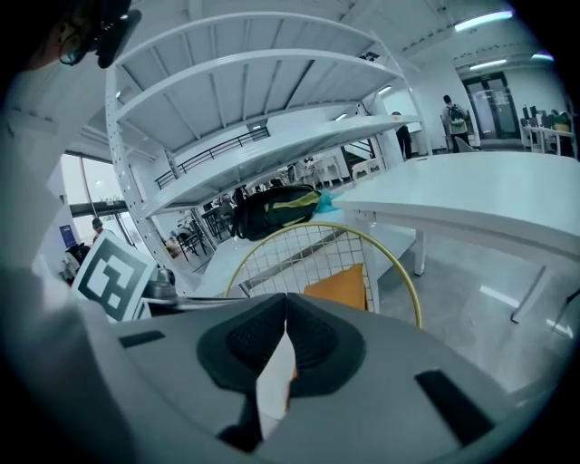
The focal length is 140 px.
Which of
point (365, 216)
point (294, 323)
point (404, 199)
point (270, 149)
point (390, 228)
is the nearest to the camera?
point (294, 323)

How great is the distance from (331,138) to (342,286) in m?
0.81

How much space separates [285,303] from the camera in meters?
0.10

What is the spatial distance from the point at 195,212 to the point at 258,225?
608mm

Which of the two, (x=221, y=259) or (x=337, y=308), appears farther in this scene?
(x=221, y=259)

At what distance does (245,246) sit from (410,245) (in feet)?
3.88

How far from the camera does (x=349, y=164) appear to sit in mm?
3188

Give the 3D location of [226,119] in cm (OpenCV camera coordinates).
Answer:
(-42.9, -75.6, 74.5)

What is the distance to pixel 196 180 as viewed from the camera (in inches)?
14.52

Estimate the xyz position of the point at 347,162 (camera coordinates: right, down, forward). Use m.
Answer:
(1.516, -1.703, 3.158)

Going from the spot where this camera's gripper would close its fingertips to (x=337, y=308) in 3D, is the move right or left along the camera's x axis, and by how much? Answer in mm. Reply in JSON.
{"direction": "right", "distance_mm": 38}

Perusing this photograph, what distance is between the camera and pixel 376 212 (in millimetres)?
309

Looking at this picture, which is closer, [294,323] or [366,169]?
[294,323]

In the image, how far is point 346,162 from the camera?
3.15 meters

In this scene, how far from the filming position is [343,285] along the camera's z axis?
0.998ft

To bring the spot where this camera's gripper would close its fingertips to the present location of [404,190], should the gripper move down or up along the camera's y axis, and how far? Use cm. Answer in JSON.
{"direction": "up", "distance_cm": 13.9}

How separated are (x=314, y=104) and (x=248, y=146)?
1.09 metres

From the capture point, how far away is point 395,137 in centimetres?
114.4

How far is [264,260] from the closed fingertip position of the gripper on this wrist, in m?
0.39

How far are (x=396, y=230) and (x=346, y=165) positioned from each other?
273.4cm

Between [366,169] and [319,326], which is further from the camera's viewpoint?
[366,169]

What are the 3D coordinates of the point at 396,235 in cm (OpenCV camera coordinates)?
(93.1, 5.4, 100.2)

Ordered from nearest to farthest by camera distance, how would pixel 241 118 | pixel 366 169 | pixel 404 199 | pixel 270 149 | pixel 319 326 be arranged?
pixel 319 326, pixel 404 199, pixel 270 149, pixel 241 118, pixel 366 169

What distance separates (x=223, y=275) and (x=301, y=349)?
0.49 meters

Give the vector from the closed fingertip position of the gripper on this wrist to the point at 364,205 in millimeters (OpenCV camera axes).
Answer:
(187, -109, 190)

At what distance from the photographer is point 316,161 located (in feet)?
11.01

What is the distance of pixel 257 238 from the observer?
68.6cm
